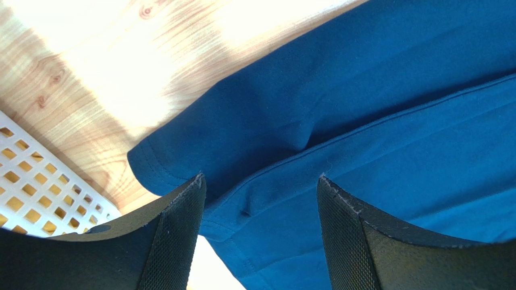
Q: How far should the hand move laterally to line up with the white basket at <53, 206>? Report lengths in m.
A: 0.125 m to the left, approximately.
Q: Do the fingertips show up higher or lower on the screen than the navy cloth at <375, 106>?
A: In the 2D image, the fingertips appear lower than the navy cloth at <375, 106>.
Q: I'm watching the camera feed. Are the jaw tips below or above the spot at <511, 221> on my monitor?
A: The jaw tips appear above the spot at <511, 221> in the 2D image.
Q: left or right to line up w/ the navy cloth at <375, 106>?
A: It's right for the navy cloth at <375, 106>.
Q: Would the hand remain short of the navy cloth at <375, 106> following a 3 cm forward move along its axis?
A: yes
